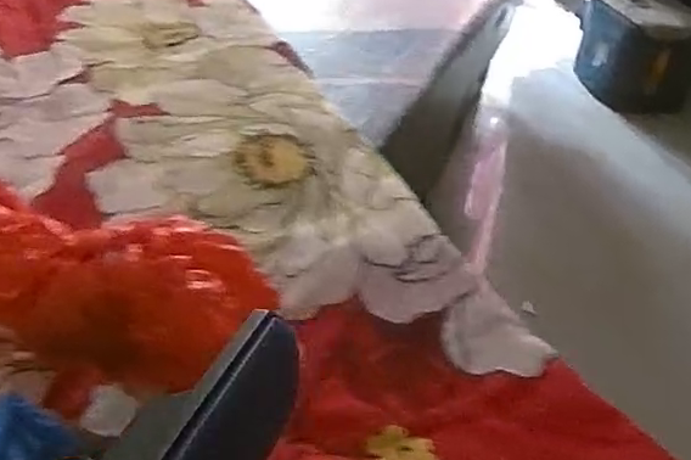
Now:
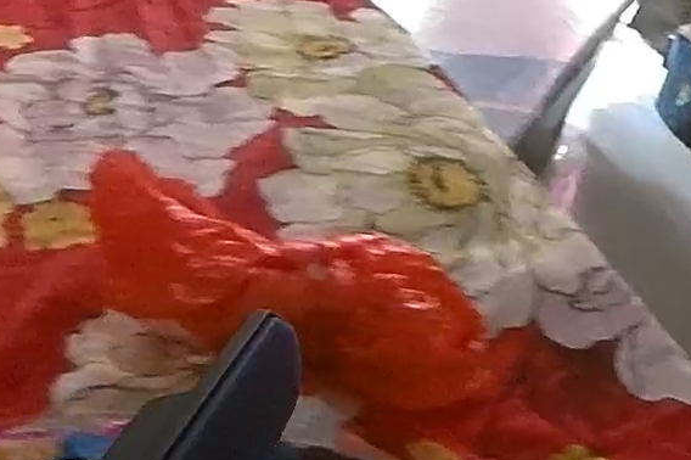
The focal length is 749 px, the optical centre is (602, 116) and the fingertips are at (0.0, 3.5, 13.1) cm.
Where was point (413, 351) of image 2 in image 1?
[197, 333]
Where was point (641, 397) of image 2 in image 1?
[468, 371]
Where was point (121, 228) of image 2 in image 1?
out of view
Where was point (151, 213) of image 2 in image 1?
out of view
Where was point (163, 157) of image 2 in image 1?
[1, 159]
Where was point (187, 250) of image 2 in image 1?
out of view
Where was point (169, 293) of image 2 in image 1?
out of view
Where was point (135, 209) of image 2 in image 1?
out of view
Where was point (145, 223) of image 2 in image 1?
out of view
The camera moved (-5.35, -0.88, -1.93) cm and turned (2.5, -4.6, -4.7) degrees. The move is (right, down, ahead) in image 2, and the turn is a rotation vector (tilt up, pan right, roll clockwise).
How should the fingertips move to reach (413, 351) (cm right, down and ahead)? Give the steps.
In image 1: (197, 333)
Lens distortion: too large to triangulate
Depth ≈ 22.7 cm
Right of the camera ≈ -6.1 cm
Down from the camera ≈ 7.5 cm
Offset = (right, down, depth) - fingertips = (-6.1, 7.5, 22.7) - (0.0, 3.5, 13.1) = (-6.1, 4.0, 9.6) cm
Between the fingers? no
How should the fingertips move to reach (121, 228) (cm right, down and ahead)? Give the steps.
In image 1: out of view, so can't triangulate
Depth ≈ 21.1 cm
Right of the camera ≈ -16.1 cm
Down from the camera ≈ 3.7 cm
Offset = (right, down, depth) - fingertips = (-16.1, 3.7, 21.1) - (0.0, 3.5, 13.1) = (-16.1, 0.2, 8.0) cm
Between the fingers? no
